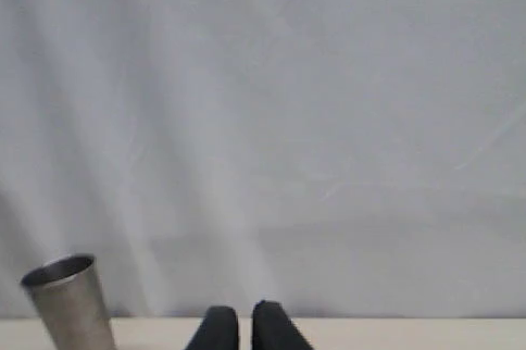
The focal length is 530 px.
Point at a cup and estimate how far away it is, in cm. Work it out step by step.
Location: (76, 319)
Edges: (48, 331), (107, 312)
Span in pixels = √((107 − 48)² + (331 − 312)²) = 62 px
Actual span ≈ 7.3 cm
Distance = focal length × actual span ÷ span in pixels = 530 × 7.3 ÷ 62 = 62.4 cm
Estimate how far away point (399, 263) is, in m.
0.621
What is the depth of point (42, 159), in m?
0.722
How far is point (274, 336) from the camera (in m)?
0.096
